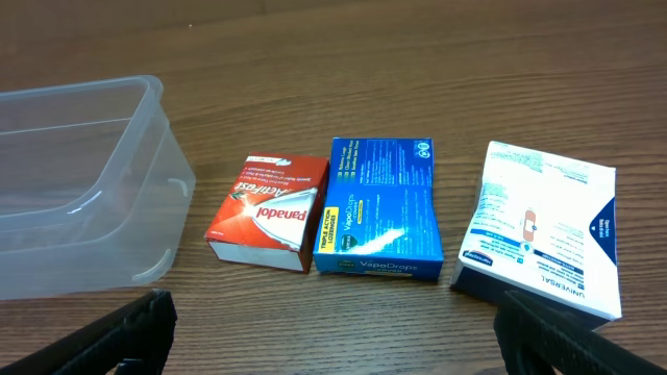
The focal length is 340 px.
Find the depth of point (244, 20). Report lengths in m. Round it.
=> It's 0.54 m away.
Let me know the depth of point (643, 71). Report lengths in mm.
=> About 345 mm.
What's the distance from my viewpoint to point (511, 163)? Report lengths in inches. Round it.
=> Roughly 9 in from the viewpoint.
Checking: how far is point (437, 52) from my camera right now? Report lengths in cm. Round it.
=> Approximately 41 cm.
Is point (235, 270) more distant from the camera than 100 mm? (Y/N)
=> Y.
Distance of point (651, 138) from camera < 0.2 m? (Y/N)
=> N.
